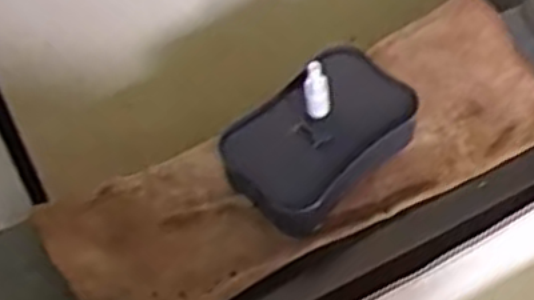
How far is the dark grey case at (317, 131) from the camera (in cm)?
64.5
